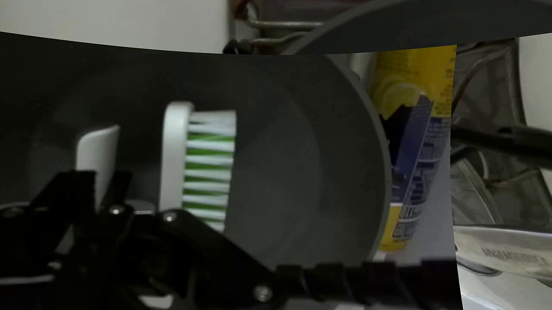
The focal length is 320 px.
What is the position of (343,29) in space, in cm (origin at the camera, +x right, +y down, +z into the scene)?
(2.7, -5.3, 13.1)

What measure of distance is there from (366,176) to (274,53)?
4.09 inches

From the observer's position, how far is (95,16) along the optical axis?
0.219 metres

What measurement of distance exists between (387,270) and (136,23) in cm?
22.0

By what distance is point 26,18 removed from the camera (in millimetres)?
223

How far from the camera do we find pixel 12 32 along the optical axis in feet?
0.748

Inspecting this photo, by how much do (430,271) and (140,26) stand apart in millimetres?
226

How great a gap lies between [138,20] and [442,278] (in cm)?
23.0

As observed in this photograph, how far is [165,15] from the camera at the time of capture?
8.43 inches

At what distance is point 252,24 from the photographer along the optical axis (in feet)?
0.689

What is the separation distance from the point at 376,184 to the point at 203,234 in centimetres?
11.9

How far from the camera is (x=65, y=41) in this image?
0.733 feet

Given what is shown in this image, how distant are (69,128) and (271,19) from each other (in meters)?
0.147

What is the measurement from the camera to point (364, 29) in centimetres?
13.6

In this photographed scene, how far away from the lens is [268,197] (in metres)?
0.218

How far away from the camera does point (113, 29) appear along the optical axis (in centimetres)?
22.1

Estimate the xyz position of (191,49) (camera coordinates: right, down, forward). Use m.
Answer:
(-0.061, -0.075, 0.222)

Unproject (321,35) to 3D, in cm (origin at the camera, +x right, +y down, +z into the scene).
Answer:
(1.8, -4.9, 12.9)
